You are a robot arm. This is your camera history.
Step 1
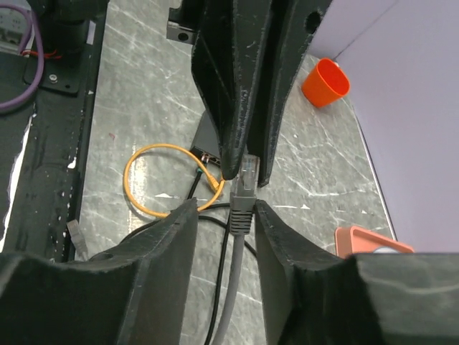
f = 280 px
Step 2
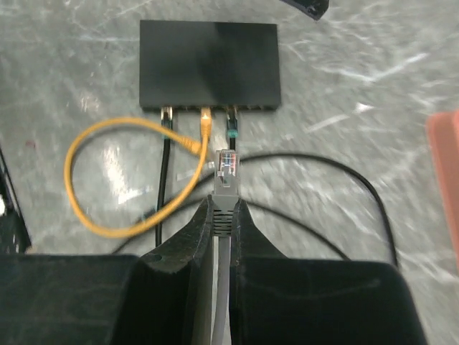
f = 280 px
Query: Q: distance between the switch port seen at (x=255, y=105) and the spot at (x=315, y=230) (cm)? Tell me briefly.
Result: approx 16.2 cm
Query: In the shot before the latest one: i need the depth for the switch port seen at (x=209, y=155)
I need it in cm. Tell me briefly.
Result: 49.6 cm or so.
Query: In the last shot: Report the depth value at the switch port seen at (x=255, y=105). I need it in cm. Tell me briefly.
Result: 31.8 cm.
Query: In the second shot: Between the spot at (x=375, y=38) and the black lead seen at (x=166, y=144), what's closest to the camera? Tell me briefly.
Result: The black lead seen at (x=166, y=144) is closer.
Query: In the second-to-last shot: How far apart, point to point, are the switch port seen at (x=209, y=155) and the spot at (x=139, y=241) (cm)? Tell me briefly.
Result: ~41.1 cm
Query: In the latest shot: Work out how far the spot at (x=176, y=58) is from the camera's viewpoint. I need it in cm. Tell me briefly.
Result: I'd say 31.4 cm.
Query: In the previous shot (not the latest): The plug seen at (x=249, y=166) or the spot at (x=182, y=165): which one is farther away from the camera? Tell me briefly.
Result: The spot at (x=182, y=165) is the more distant one.
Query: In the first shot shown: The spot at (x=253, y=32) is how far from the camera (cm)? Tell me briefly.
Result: That's 12.2 cm.
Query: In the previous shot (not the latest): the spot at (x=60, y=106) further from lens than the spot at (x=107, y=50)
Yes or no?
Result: No
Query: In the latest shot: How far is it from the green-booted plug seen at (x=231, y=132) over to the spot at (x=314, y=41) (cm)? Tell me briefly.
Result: About 17.0 cm.
